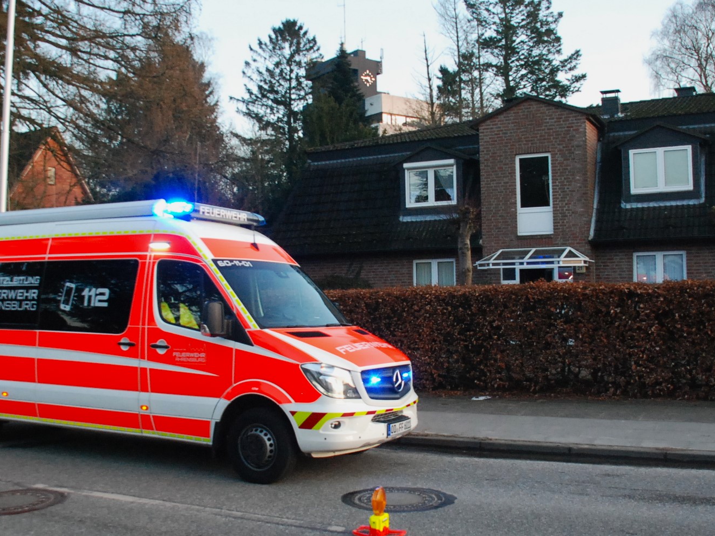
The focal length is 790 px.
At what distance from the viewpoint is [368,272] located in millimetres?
24125

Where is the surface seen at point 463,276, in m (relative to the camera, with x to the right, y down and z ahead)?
(2.24, 0.18, 16.74)

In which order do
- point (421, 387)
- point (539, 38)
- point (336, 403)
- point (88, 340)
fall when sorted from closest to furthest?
point (336, 403) → point (88, 340) → point (421, 387) → point (539, 38)

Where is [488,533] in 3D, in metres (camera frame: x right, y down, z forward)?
(0.98, 1.99, 5.93)

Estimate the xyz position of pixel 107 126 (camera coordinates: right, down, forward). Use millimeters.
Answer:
(-7071, -4004, 22716)

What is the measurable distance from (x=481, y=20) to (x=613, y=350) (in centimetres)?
3548

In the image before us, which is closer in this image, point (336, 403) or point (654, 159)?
point (336, 403)

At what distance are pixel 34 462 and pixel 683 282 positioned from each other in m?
8.85

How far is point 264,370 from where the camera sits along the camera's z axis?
7487 millimetres

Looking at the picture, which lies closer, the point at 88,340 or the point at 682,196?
the point at 88,340

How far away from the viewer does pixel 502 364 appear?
12.5 metres

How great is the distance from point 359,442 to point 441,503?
99 centimetres

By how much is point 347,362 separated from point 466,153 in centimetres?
1785

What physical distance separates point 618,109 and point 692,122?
3717 millimetres

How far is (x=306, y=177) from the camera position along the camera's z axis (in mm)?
26806

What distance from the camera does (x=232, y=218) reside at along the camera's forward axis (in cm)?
925

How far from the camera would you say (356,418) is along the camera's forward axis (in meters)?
7.41

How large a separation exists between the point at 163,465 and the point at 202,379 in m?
1.40

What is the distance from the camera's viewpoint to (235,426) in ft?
25.2

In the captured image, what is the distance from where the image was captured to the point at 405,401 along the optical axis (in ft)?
26.5

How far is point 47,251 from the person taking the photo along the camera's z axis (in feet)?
30.5

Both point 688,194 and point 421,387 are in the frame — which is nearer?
point 421,387

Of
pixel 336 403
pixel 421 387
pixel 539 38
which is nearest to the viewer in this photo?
pixel 336 403
